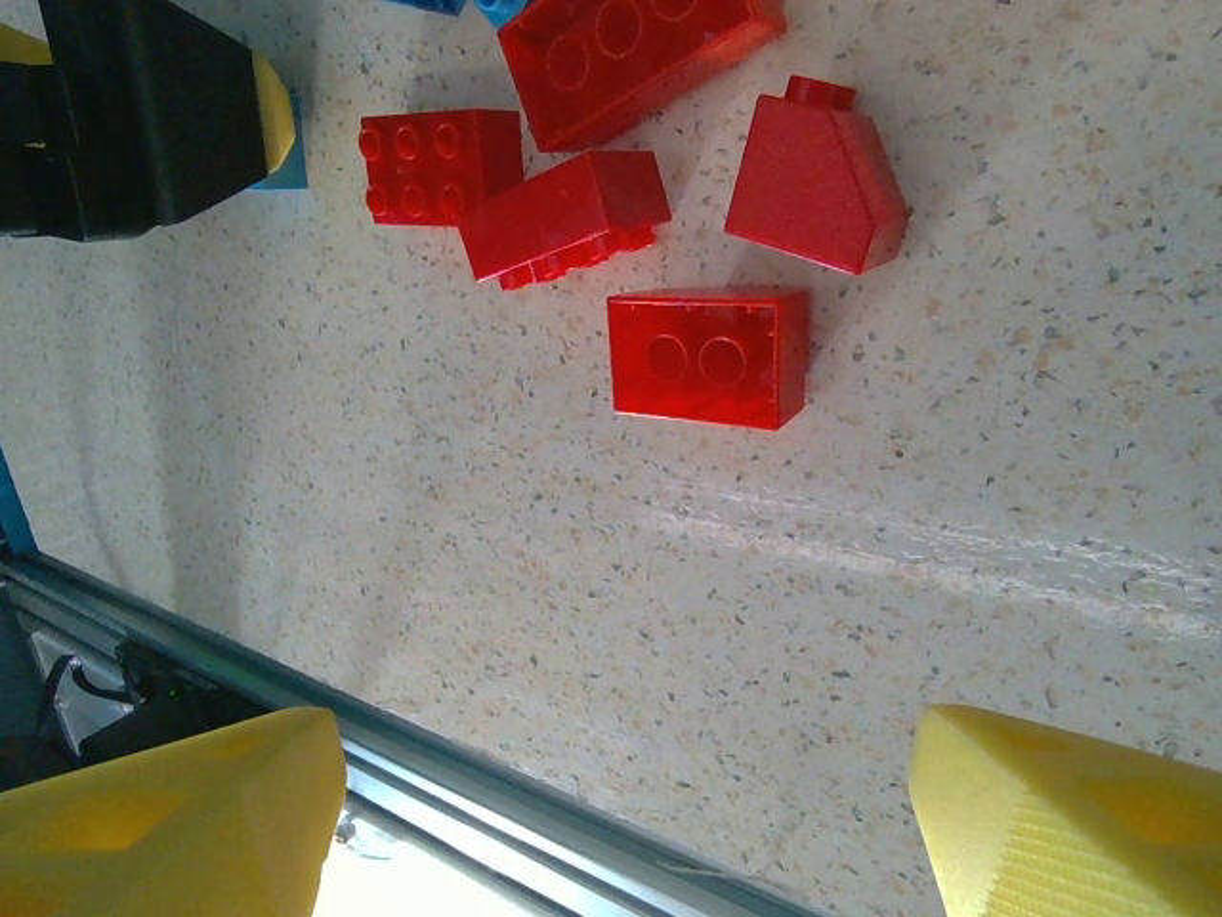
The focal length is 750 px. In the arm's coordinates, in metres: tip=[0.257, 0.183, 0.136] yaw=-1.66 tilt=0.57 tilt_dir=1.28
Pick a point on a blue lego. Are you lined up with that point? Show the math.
Blue lego: pixel (291, 182)
Spot straight below the gripper: (884, 456)
Offset right in the image ≈ -0.218 m
Offset up in the image ≈ 0.071 m
Image right, in the arm's axes = (cos(yaw), sin(yaw)) = (cos(-1.66), sin(-1.66)) = (-0.089, -0.996)
Image up, in the arm's axes = (-sin(yaw), cos(yaw)) = (0.996, -0.089)
Move = offset right × image right + offset up × image up = -0.218 × (-0.089, -0.996) + 0.071 × (0.996, -0.089) = (0.090, 0.211) m
New position = tip + move = (0.257, 0.183) + (0.090, 0.211) = (0.347, 0.394) m
Distance to move = √(0.090² + 0.211²) = 0.229 m
Lined up (within 0.02 m)? 0.229 ≥ 0.02, so no
